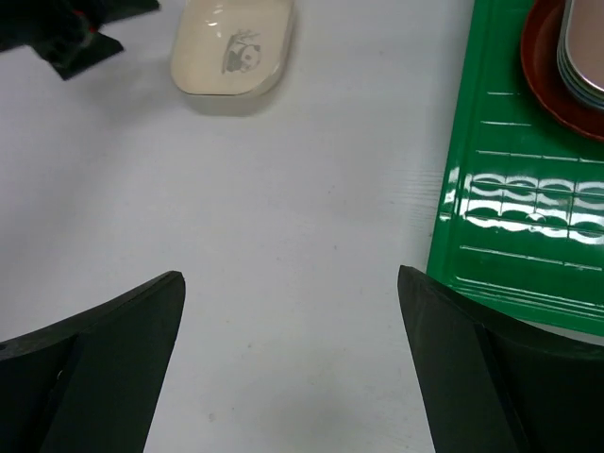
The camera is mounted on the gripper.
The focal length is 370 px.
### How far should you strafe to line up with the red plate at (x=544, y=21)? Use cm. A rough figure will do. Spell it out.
twenty centimetres right

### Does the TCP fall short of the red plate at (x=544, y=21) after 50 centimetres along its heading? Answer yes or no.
no

